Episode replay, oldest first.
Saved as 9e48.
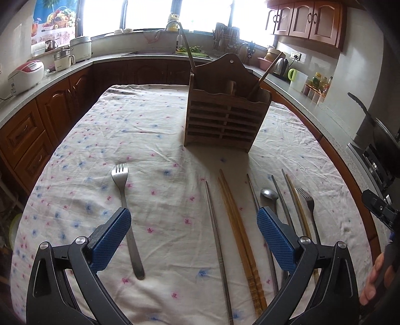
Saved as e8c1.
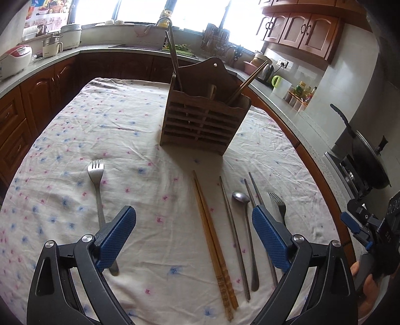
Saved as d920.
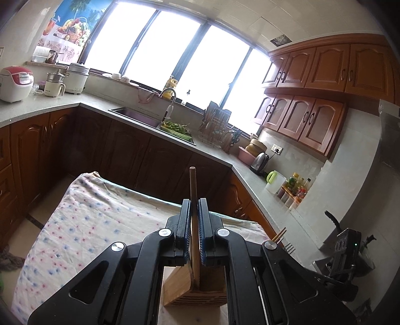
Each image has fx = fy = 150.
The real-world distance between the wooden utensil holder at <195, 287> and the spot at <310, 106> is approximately 53.7 in.
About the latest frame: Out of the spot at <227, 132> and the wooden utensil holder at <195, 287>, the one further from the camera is the spot at <227, 132>.
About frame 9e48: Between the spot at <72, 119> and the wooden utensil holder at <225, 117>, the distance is 48.3 in.
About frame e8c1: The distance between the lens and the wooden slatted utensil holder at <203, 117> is 10.5 in.
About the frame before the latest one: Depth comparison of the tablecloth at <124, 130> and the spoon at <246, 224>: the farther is the tablecloth.
